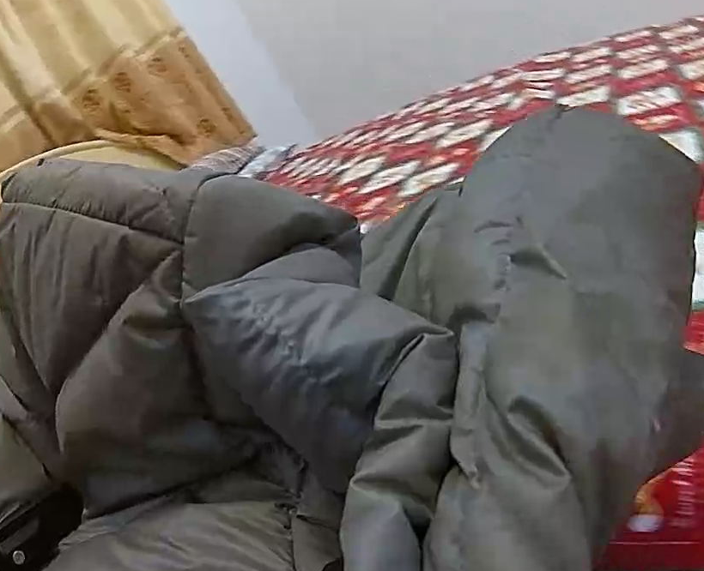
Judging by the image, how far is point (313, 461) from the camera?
11.3cm

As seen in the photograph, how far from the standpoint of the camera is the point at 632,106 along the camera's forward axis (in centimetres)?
54.1

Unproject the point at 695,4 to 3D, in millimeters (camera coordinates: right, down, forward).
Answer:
(1212, -1152, 1489)

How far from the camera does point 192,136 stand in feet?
6.146

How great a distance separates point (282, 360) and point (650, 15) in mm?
2163

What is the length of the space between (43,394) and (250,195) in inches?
4.21

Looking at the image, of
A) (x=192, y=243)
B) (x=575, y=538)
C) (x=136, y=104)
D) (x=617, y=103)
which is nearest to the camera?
(x=575, y=538)

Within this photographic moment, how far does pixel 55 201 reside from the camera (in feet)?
0.452

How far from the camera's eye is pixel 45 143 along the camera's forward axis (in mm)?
1478

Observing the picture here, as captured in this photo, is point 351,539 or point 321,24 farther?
point 321,24

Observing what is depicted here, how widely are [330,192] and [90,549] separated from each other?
2.594 ft

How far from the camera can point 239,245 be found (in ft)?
0.390

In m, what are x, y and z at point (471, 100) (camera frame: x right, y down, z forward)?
(0.230, -0.387, 1.023)

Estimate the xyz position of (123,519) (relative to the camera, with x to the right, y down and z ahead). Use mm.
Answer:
(-73, 67, 141)

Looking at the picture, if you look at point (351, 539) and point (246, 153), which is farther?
point (246, 153)

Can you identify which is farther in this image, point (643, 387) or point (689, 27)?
point (689, 27)

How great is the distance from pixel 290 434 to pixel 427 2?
226.7 cm

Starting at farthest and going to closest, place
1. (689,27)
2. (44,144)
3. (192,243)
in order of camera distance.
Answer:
(44,144) > (689,27) > (192,243)

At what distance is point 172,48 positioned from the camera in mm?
1857

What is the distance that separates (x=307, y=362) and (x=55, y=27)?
6.644ft

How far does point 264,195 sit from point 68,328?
0.069 meters

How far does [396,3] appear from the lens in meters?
2.041

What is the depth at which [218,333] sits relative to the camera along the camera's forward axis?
0.367ft
